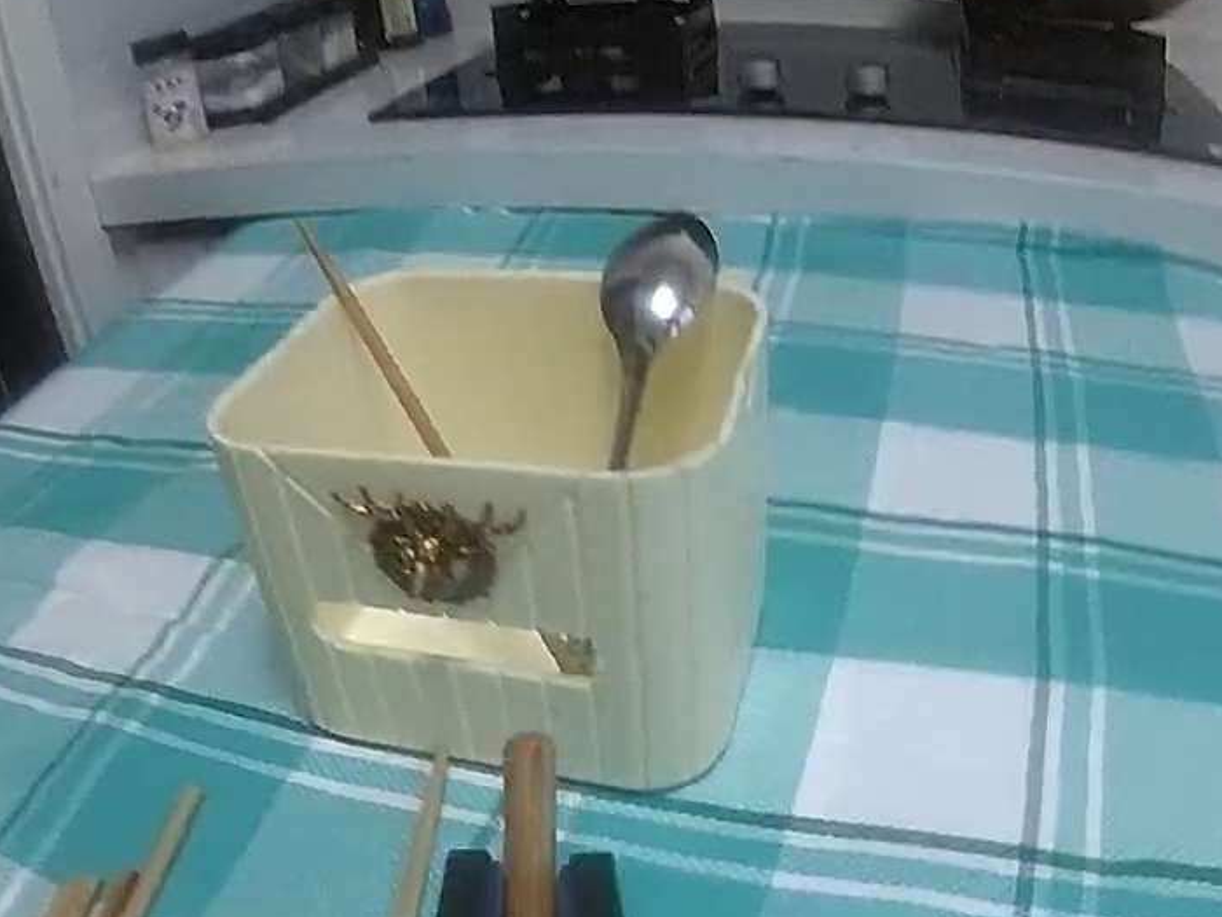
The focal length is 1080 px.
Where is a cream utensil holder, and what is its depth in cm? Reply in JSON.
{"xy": [498, 591], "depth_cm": 30.3}
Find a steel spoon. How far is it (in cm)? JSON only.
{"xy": [662, 275], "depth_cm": 35.5}
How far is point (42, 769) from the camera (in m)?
0.381
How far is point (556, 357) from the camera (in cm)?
38.7
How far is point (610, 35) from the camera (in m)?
0.884
